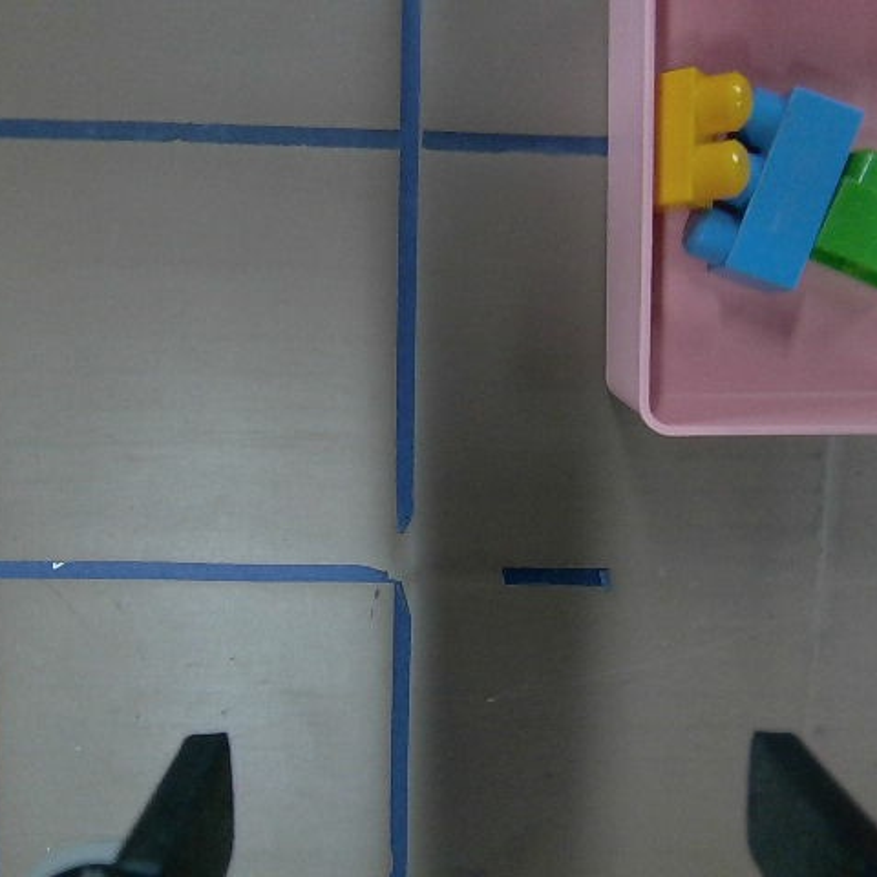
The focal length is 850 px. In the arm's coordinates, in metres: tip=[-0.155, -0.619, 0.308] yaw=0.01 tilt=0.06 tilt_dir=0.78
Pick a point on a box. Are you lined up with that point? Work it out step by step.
Box: at (627, 273)
Where the gripper would land: (435, 502)
Offset right in the picture ≈ 0.093 m
Offset up in the picture ≈ 0.118 m
Picture right, in the arm's axes = (cos(yaw), sin(yaw)) = (cos(0.01), sin(0.01)) = (1.000, 0.010)
Picture up, in the arm's axes = (-sin(yaw), cos(yaw)) = (-0.010, 1.000)
Move = offset right · picture right + offset up · picture up = 0.093 · (1.000, 0.010) + 0.118 · (-0.010, 1.000) = (0.092, 0.119) m
Goal = tip + move = (-0.155, -0.619) + (0.092, 0.119) = (-0.063, -0.500) m
Distance to move = √(0.092² + 0.119²) = 0.150 m
Lined up (within 0.02 m)? 0.150 ≥ 0.02, so no
